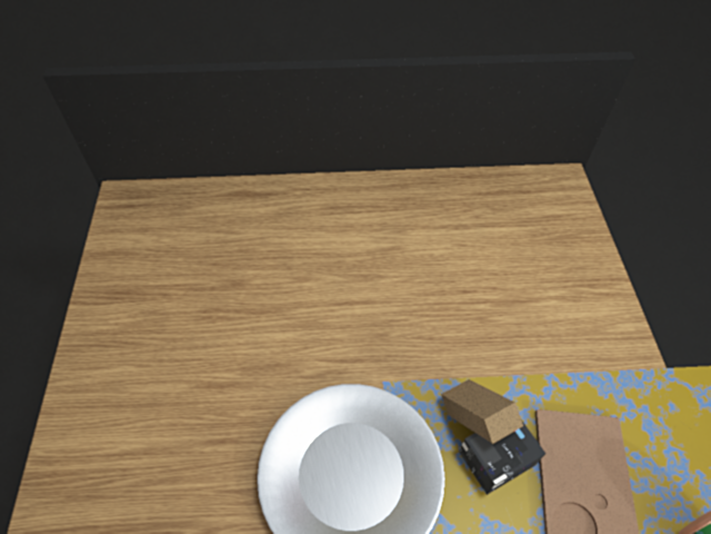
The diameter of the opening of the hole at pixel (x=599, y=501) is 19 mm.
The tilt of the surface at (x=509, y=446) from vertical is 90 degrees.
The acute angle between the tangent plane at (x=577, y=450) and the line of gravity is 90 degrees.
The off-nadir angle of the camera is 36 degrees.
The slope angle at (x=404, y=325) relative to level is 0 degrees.
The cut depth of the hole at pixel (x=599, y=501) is 4 mm.
